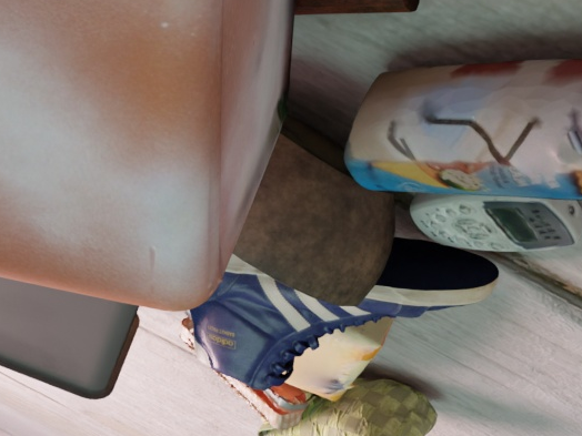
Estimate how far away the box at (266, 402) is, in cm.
104.0
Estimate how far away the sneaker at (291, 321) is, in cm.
75.7
